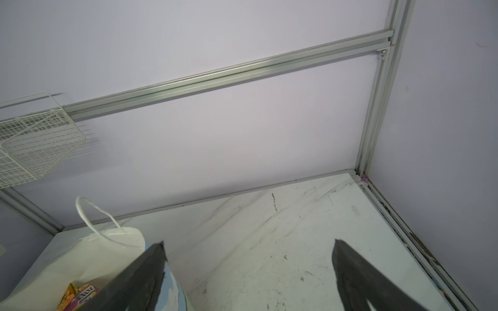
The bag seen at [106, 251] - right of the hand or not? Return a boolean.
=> false
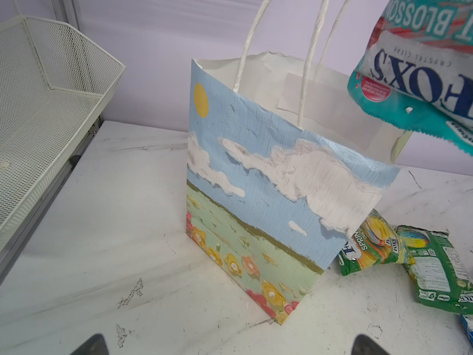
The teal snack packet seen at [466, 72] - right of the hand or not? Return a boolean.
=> true
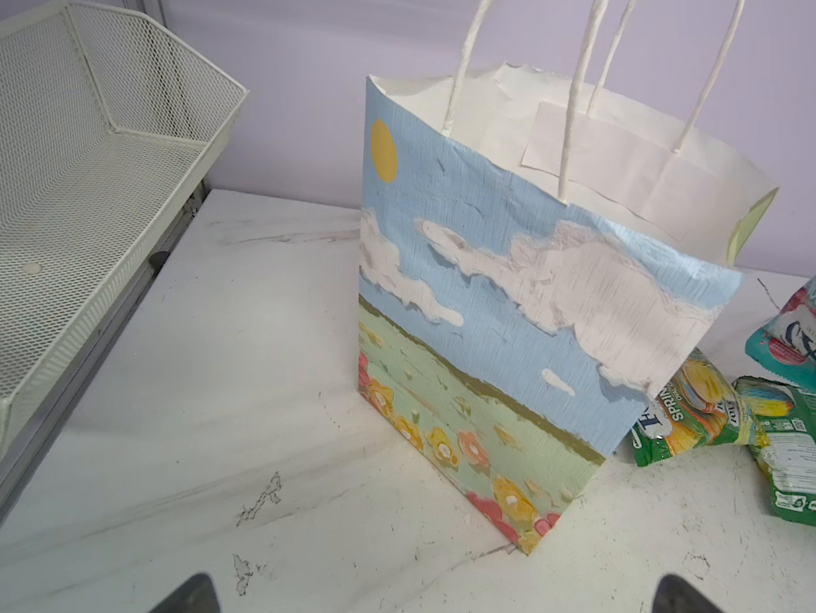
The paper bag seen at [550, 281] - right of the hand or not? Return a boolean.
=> true
